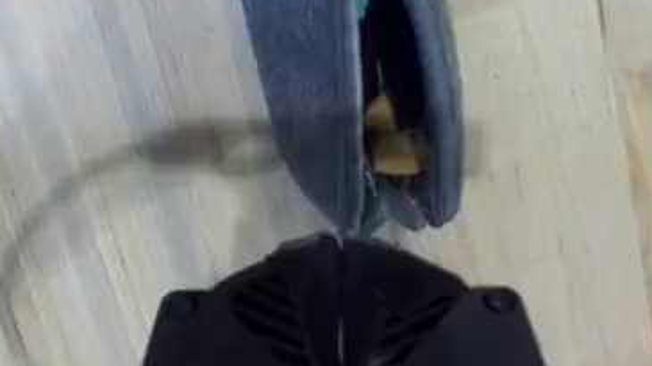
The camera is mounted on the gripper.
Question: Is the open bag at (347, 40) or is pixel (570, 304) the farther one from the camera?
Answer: pixel (570, 304)

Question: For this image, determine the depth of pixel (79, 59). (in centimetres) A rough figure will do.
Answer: about 32 cm

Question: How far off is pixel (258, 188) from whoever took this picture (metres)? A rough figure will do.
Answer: about 0.34 m

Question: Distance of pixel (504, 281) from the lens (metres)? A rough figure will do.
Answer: about 0.36 m

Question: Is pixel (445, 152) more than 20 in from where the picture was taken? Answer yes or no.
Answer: no

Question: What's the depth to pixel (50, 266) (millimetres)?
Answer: about 333 mm

